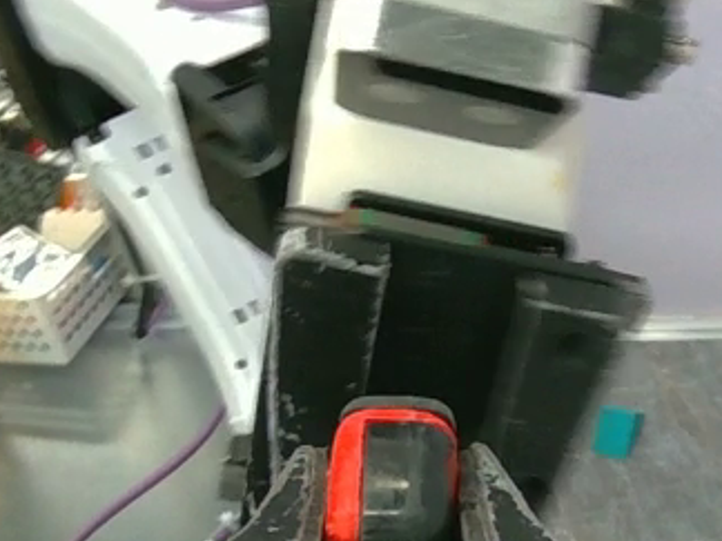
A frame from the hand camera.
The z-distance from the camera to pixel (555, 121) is 7.4 inches.
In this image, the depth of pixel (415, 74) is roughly 7.1 inches.
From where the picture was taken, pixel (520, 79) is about 6.6 inches away.
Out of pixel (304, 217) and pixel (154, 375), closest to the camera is pixel (304, 217).
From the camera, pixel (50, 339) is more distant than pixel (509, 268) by 26.2 inches.
